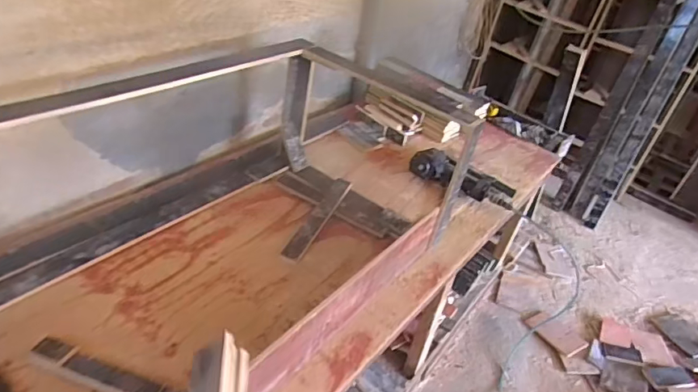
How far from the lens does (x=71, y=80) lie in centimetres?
110.2

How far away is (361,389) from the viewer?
159.9 cm

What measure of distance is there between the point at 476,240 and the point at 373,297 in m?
0.492

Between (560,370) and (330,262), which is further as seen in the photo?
(560,370)

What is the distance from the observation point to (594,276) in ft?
8.200

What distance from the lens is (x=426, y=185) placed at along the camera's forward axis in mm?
1666

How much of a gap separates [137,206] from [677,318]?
2467mm

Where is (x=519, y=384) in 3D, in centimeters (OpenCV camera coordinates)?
(65.3, 72.3, 192.2)

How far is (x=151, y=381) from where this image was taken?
3.013ft

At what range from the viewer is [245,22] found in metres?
1.470

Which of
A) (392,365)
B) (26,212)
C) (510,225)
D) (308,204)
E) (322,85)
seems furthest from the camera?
(510,225)

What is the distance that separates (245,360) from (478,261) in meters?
1.688

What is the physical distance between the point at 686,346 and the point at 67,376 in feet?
8.007

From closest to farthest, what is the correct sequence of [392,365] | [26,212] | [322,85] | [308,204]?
1. [26,212]
2. [308,204]
3. [392,365]
4. [322,85]

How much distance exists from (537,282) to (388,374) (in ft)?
3.450

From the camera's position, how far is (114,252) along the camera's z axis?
1172mm

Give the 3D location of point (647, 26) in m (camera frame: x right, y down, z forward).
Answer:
(1.455, -0.827, 2.467)

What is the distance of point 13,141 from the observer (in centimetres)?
108.4

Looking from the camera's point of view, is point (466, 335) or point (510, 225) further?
point (510, 225)

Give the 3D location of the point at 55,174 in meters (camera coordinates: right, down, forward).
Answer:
(-0.710, -0.053, 1.208)

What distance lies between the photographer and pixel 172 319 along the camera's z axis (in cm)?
107.4

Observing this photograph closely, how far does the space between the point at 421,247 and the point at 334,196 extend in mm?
305

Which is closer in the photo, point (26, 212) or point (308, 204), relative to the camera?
point (26, 212)
